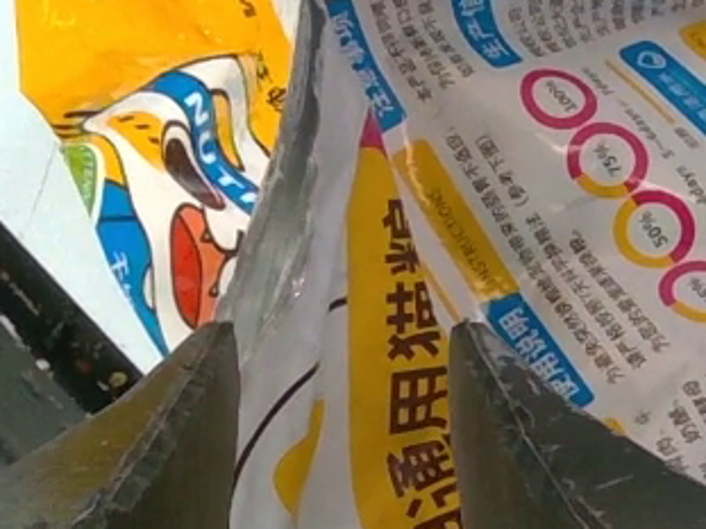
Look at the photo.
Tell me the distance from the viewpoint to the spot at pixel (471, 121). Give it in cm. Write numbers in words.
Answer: nineteen centimetres
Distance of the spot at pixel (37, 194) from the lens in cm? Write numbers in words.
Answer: forty-five centimetres
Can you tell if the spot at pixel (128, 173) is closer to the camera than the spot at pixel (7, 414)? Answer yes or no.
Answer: yes
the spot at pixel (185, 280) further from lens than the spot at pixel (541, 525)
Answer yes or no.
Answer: yes
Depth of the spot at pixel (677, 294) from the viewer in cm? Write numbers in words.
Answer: twenty centimetres
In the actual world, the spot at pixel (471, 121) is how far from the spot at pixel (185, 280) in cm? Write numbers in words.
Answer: eleven centimetres
